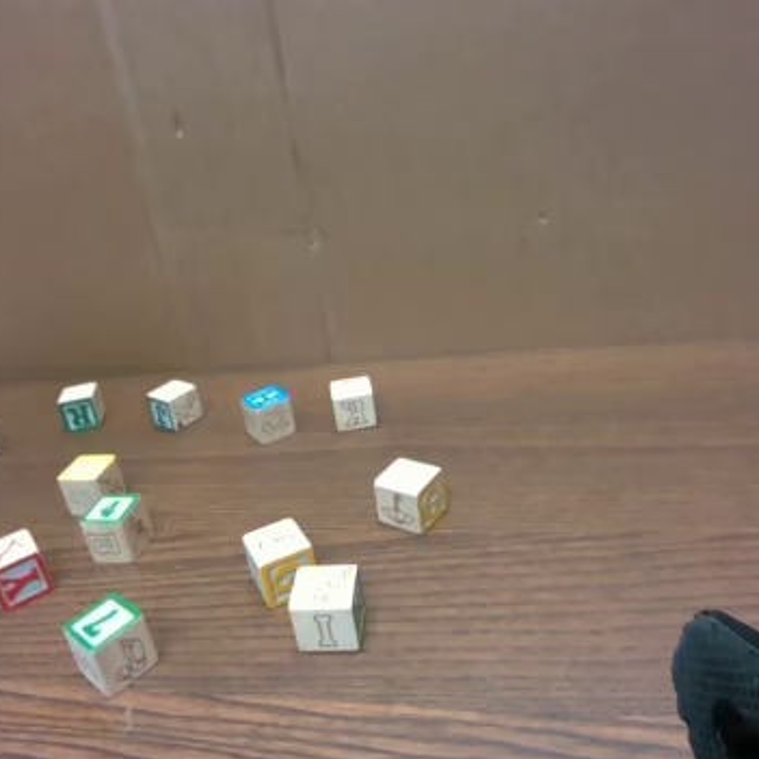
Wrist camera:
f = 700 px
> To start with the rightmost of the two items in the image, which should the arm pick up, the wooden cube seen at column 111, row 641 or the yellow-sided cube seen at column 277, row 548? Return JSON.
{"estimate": "the yellow-sided cube"}
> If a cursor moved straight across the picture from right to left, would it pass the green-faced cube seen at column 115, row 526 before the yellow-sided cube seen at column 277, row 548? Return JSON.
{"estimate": "no"}
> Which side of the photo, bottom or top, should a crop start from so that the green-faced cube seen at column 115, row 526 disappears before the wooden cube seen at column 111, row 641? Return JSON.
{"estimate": "top"}
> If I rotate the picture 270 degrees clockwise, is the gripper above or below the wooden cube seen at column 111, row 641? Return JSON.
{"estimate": "above"}
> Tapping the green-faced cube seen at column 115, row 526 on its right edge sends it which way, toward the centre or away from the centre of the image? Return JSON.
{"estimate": "away from the centre"}
